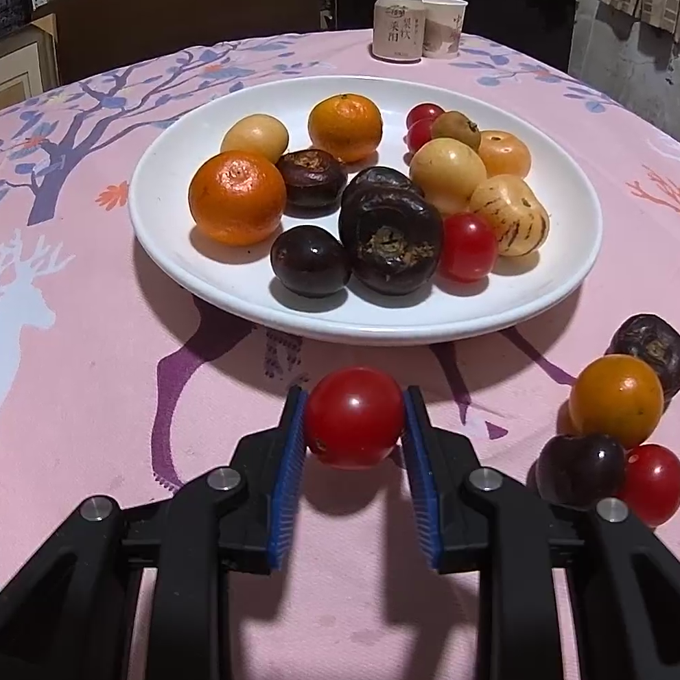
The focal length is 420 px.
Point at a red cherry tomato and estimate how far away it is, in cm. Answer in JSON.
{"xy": [357, 406], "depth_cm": 10.4}
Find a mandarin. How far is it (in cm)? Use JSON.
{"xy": [239, 192], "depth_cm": 17.5}
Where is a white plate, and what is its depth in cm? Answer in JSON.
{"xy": [235, 279], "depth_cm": 17.9}
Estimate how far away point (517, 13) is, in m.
1.212
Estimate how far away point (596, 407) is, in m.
0.124
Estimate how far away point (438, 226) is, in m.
0.168
